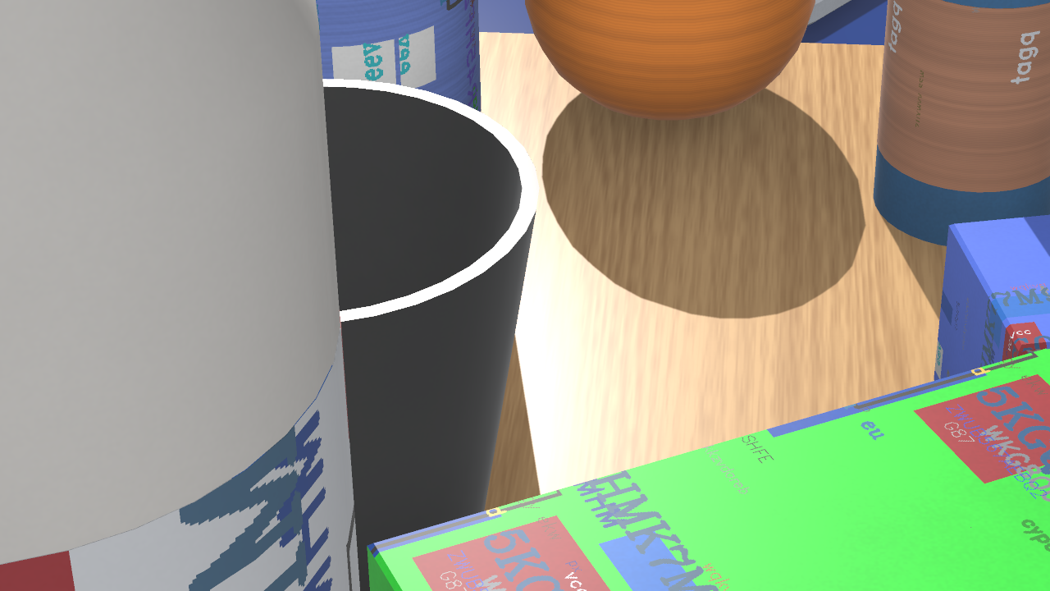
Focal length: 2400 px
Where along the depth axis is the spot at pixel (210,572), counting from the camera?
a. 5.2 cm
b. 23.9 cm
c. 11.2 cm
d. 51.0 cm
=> b
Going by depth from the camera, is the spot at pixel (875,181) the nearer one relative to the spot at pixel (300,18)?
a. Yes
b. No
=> b
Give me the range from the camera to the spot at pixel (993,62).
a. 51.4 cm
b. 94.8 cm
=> a
